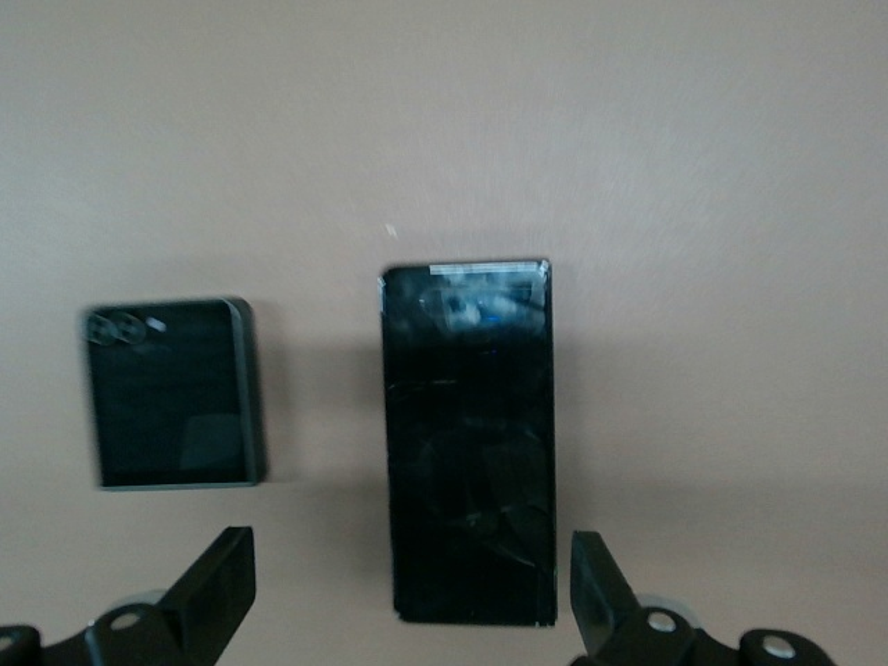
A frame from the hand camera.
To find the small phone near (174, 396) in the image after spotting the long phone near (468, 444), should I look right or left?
left

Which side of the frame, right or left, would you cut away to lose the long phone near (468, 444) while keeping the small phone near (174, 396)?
right

